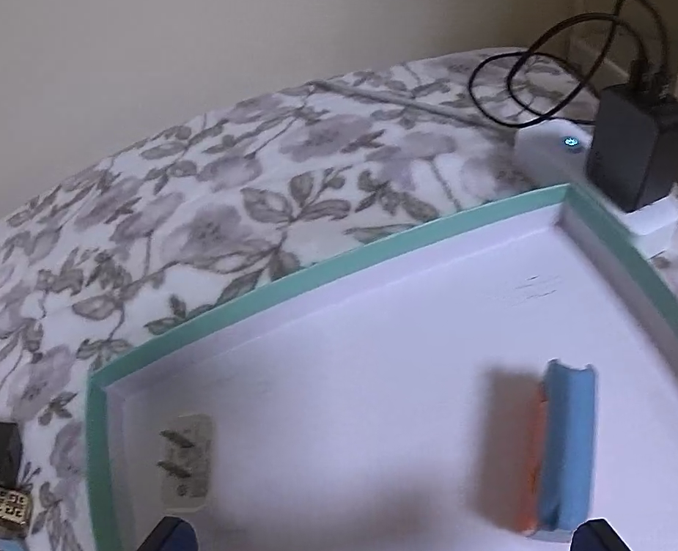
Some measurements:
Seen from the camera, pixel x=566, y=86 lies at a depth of 37.0cm.
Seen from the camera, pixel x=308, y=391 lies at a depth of 21.1cm.
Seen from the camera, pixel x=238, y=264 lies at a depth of 27.8cm.
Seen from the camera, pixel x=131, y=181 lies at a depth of 39.9cm.
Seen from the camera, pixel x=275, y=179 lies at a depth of 33.3cm.
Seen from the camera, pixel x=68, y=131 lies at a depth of 44.1cm.
